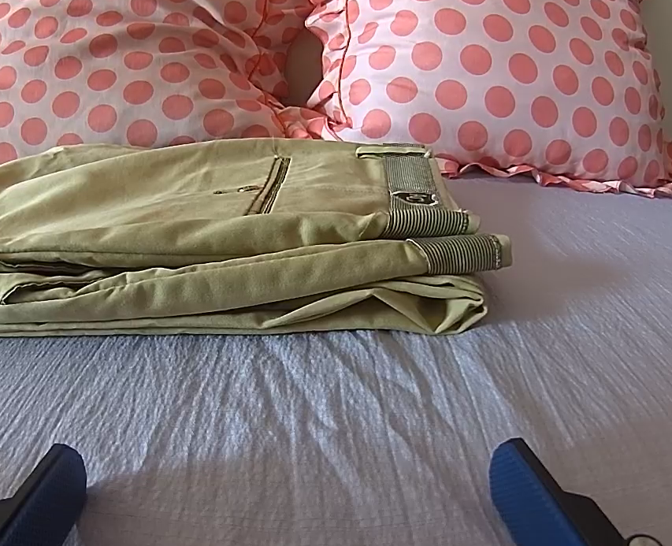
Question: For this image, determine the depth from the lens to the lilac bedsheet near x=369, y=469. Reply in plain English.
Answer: The distance between the lens and the lilac bedsheet near x=369, y=469 is 4.6in.

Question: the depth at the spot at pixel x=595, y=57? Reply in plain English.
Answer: In camera coordinates, the spot at pixel x=595, y=57 has a depth of 15.7in.

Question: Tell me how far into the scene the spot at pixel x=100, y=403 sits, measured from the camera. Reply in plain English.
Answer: The range from the camera to the spot at pixel x=100, y=403 is 5.2in.

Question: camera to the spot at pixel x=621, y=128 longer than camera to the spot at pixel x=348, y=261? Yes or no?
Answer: yes

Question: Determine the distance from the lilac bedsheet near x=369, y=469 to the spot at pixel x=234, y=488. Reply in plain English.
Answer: The distance separating the lilac bedsheet near x=369, y=469 and the spot at pixel x=234, y=488 is roughly 1.4in.

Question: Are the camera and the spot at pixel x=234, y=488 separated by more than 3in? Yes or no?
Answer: yes

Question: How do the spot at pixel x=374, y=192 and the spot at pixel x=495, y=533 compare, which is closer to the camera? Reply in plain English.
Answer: Checking the spot at pixel x=374, y=192 against the spot at pixel x=495, y=533, the one with less depth is the spot at pixel x=495, y=533.

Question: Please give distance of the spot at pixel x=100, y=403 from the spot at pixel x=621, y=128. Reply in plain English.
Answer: The estimated distance from the spot at pixel x=621, y=128 to the spot at pixel x=100, y=403 is 19.4in.

